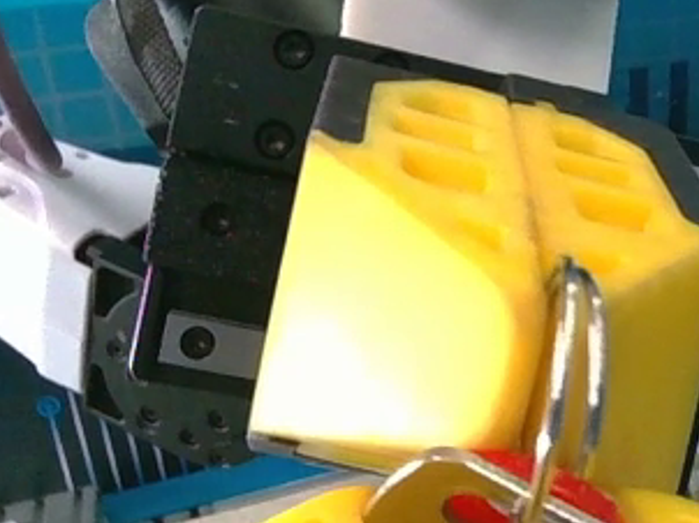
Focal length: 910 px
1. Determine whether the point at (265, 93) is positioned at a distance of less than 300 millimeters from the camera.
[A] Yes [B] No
[A]
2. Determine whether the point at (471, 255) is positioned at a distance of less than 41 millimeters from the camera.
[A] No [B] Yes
[A]
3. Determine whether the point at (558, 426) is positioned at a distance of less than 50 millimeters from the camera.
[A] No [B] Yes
[A]
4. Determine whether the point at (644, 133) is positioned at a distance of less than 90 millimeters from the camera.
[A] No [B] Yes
[A]
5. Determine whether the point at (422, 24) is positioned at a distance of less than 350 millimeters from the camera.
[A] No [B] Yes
[B]
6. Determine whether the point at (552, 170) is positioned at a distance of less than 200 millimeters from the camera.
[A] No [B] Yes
[B]
